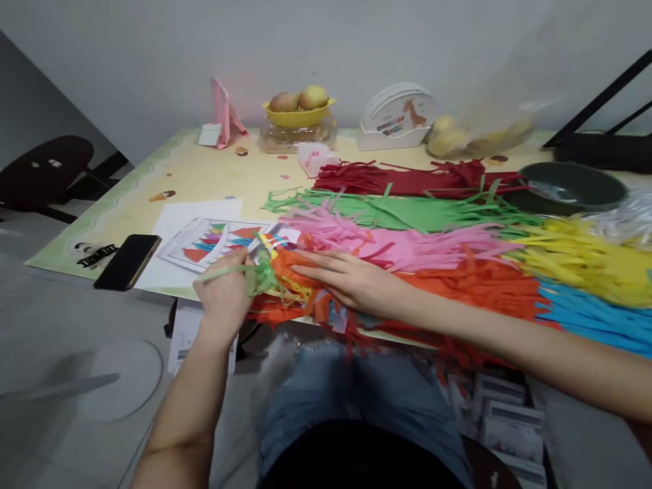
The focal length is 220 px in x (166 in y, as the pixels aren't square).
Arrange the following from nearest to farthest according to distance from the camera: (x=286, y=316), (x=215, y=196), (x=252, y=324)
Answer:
1. (x=286, y=316)
2. (x=215, y=196)
3. (x=252, y=324)

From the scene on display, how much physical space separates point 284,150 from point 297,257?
568mm

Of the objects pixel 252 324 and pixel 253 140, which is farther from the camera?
pixel 253 140

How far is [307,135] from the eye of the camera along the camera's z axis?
0.684 meters

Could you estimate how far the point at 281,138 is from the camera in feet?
2.301

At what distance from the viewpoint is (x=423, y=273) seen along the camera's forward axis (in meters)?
0.424

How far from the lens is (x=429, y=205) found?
0.549 metres

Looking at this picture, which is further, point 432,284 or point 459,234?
point 459,234

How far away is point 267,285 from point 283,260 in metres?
0.050

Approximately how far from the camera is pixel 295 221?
0.477 meters

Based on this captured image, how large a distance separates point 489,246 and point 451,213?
0.409ft

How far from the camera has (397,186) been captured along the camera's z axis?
1.882 feet

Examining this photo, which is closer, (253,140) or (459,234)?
(459,234)

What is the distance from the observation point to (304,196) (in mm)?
536

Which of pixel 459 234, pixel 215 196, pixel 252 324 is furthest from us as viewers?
pixel 252 324

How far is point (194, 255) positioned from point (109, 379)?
45.43 inches

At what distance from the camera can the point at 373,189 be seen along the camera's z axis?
1.804 ft

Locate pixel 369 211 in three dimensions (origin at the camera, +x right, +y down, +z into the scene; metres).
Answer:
(0.090, -0.098, 0.518)

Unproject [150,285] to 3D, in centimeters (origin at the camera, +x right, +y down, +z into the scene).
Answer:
(-34.3, 10.9, 35.9)

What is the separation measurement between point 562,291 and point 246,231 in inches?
21.35

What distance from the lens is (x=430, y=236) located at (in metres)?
0.476

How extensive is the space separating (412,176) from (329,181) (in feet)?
0.664

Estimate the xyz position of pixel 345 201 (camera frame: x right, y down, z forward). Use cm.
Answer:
(3.9, -13.2, 53.0)
